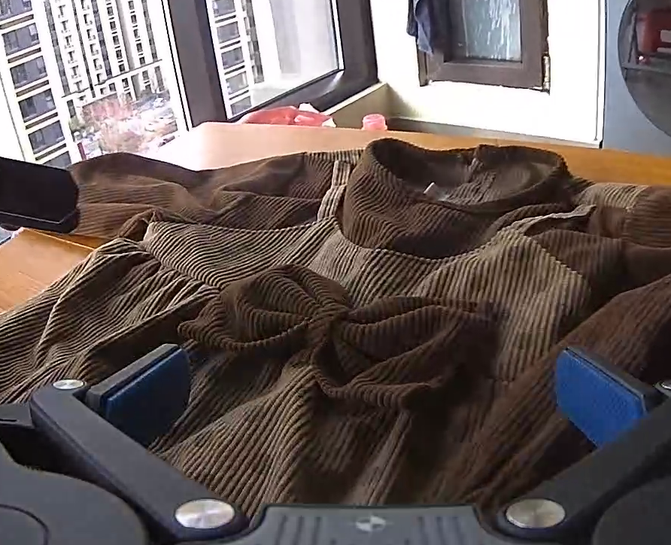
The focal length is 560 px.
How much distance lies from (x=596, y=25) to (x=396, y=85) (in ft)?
2.294

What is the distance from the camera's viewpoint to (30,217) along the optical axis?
0.244 metres

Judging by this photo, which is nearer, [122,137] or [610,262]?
[610,262]

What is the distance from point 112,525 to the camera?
5.5 cm

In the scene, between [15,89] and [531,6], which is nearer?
[15,89]

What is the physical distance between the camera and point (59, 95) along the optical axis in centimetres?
103.5

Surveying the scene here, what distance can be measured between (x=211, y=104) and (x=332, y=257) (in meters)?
1.096

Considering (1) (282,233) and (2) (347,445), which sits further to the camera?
(1) (282,233)

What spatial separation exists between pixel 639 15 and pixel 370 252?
1288 mm

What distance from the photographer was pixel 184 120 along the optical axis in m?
1.319

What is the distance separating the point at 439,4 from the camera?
1520mm

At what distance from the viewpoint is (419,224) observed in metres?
0.314

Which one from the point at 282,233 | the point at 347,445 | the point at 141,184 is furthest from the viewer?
the point at 141,184

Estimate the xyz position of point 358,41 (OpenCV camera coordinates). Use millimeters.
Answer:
(69, -753, 1729)

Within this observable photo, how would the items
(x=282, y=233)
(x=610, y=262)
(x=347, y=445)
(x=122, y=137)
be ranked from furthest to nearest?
1. (x=122, y=137)
2. (x=282, y=233)
3. (x=610, y=262)
4. (x=347, y=445)

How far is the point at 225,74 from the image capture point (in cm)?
136.6

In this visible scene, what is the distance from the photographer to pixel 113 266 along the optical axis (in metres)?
0.318

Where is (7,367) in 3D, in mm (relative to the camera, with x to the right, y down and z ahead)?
(-181, 56, 269)

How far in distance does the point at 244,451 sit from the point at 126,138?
3.816ft

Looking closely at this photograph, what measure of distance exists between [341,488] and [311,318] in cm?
7.8

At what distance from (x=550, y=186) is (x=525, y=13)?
132.7cm

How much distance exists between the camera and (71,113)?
42.37 inches

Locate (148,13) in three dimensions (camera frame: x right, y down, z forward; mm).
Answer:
(-442, -587, 1152)
